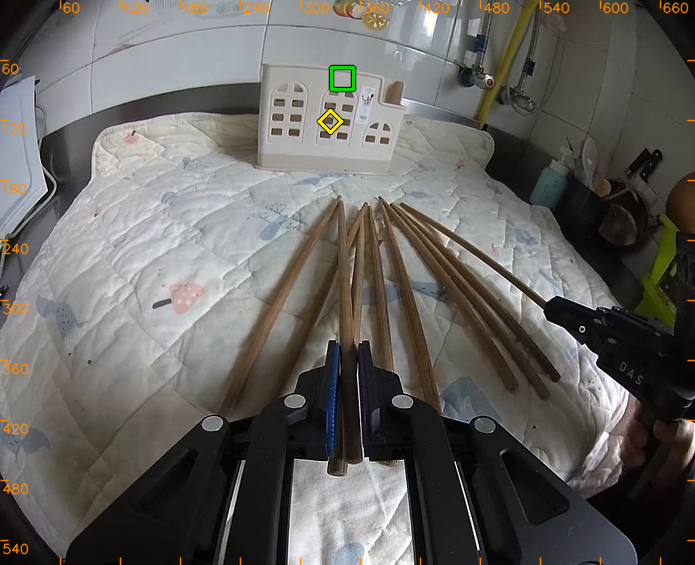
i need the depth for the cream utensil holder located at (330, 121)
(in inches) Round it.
11
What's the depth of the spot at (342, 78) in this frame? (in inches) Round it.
10
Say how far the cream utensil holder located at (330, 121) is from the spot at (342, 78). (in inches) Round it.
2
